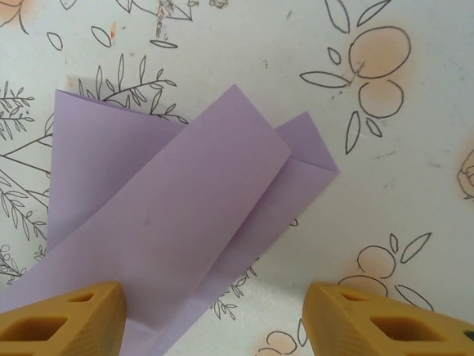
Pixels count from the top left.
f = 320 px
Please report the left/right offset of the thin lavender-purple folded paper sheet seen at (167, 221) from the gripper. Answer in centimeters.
left by 1.4 cm

